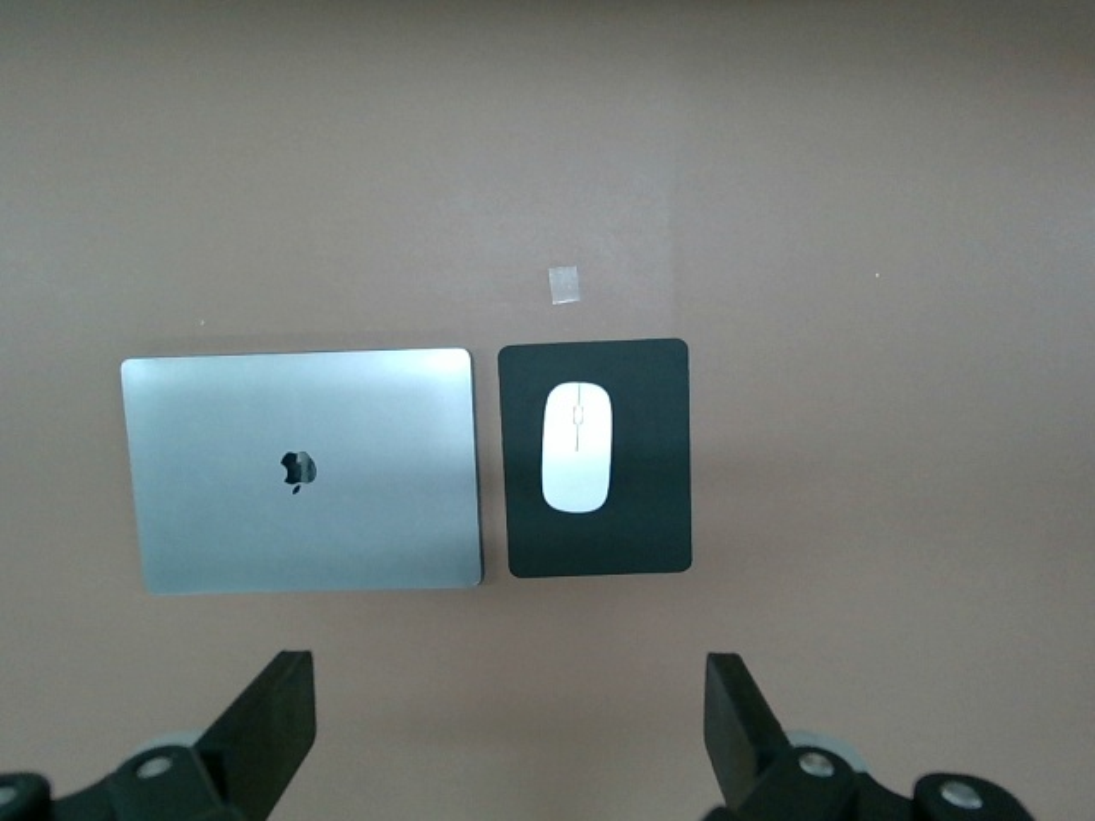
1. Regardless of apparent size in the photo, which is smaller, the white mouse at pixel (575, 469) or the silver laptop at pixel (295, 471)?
The white mouse
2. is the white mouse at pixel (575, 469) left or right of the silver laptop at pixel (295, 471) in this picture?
Right
